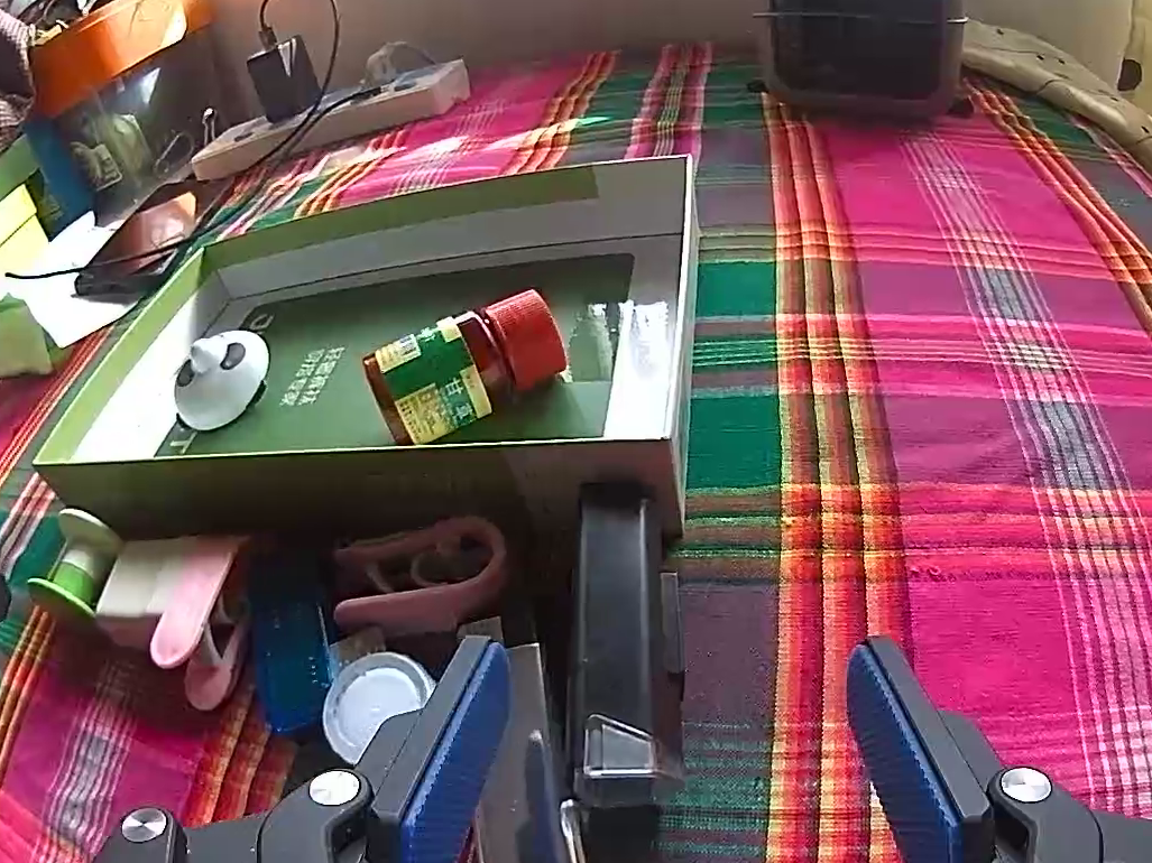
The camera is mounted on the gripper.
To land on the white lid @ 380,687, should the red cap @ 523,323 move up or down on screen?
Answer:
Down
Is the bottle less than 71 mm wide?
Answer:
Yes
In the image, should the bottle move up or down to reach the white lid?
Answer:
Down
